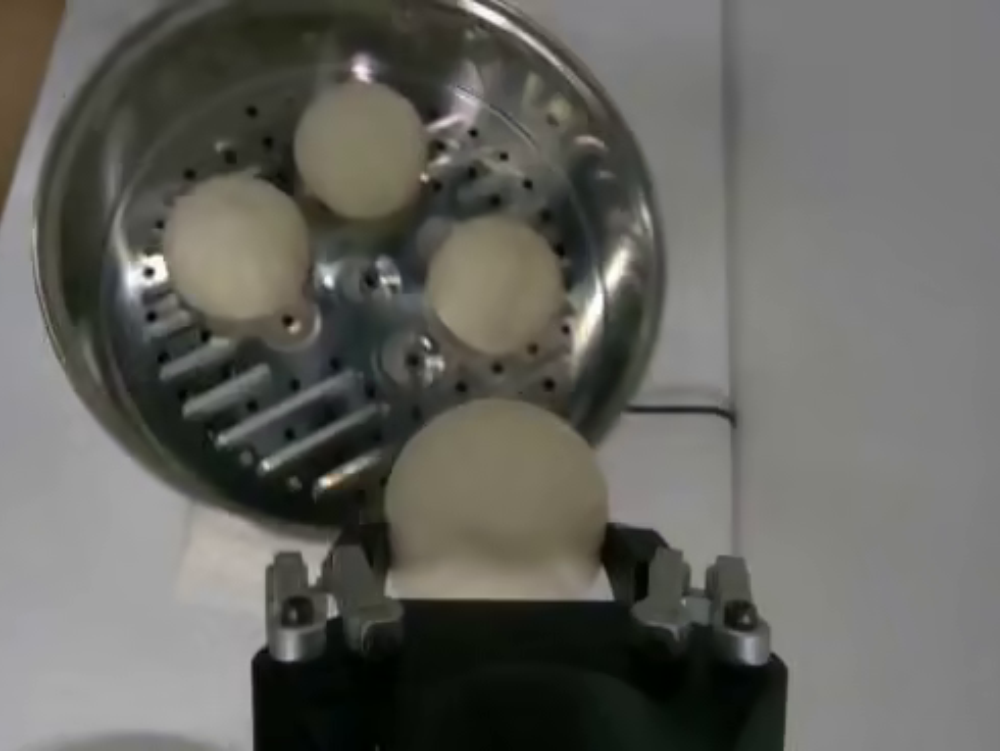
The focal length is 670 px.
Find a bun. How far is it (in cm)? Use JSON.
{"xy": [496, 501], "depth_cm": 21.6}
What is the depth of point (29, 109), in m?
1.321
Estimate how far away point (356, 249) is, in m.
0.386
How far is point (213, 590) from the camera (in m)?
0.285
